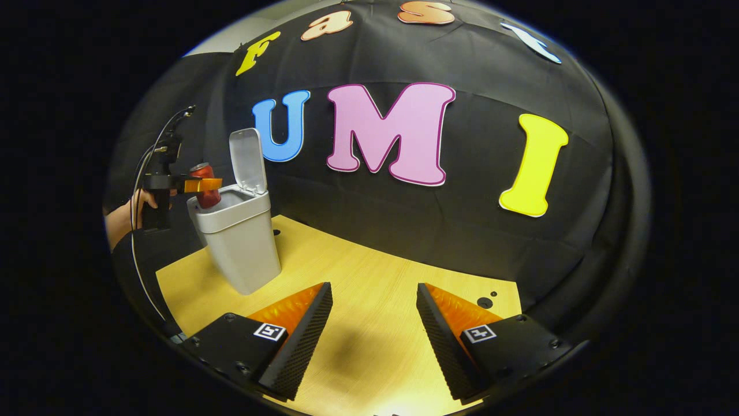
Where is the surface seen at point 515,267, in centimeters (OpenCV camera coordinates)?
(46.4, 19.9, 44.7)

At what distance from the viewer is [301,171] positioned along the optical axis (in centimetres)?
61.8

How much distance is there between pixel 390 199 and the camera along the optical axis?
52.6 centimetres

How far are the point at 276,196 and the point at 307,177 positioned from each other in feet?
0.816

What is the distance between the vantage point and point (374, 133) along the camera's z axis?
0.441m

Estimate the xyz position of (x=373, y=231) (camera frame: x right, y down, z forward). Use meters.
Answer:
(0.004, 0.069, 0.621)

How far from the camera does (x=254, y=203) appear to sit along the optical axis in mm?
367

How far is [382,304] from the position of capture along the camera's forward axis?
431 mm

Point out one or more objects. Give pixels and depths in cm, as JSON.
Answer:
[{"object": "open bin", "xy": [239, 231], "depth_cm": 34.7}]

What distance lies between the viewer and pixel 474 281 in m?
0.509

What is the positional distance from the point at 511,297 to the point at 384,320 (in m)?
0.430

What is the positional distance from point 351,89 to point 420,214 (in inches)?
17.61

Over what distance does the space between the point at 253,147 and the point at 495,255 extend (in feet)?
2.460

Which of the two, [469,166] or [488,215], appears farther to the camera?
[488,215]

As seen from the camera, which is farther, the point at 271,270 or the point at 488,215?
the point at 271,270

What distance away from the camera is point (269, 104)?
514mm

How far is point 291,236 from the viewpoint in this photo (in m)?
0.687

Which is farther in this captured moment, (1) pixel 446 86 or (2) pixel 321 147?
(2) pixel 321 147
